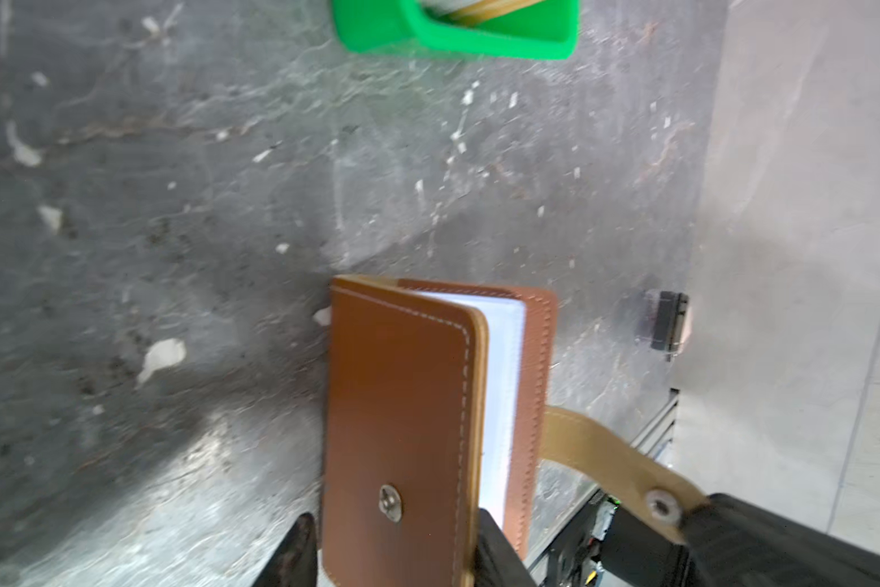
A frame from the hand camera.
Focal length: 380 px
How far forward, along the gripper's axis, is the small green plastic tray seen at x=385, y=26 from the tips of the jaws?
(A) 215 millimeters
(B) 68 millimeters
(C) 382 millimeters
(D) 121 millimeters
B
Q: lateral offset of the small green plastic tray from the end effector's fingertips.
Left by 1 millimeter
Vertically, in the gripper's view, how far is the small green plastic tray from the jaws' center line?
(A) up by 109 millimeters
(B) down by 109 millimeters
A
